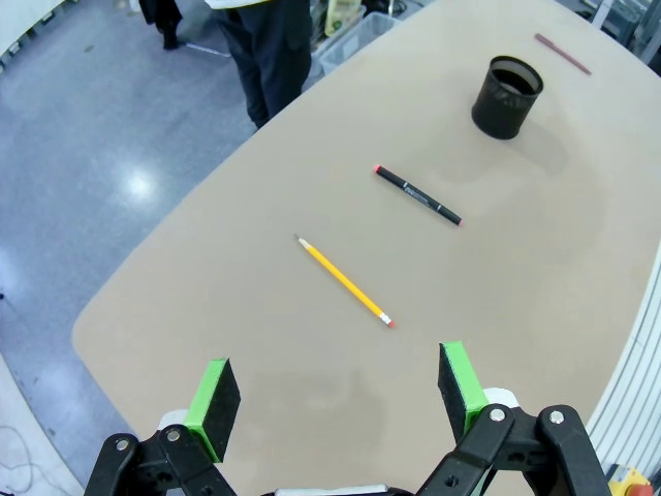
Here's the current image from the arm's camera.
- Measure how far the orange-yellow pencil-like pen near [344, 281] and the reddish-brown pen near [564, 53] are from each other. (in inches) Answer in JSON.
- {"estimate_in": 26.0}
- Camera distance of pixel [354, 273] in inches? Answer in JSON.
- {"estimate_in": 17.5}
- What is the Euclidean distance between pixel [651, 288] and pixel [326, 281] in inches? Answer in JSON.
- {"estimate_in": 25.5}
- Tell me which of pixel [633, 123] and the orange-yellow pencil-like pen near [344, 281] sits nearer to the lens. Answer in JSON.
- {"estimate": "orange-yellow pencil-like pen near [344, 281]"}
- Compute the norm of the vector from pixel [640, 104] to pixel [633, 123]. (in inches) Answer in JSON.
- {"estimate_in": 3.4}
